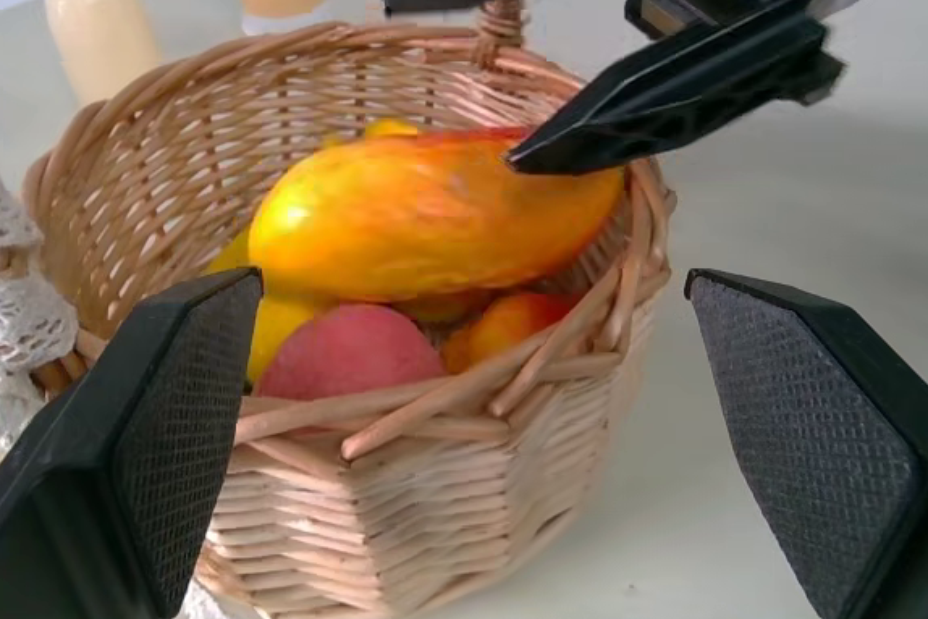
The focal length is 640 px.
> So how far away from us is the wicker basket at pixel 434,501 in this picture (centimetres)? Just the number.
14.6
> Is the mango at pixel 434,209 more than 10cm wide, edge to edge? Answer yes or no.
no
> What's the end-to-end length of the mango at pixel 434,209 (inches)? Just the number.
4.4
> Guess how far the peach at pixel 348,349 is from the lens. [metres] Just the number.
0.182
